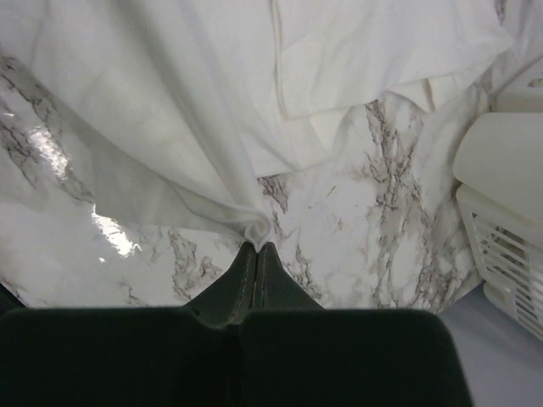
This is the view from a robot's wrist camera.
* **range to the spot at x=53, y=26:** 7.2 inches.
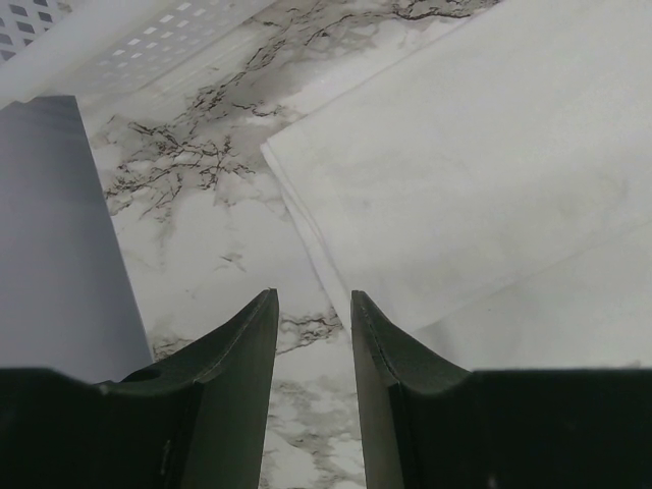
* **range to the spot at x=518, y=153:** 7.7 inches.
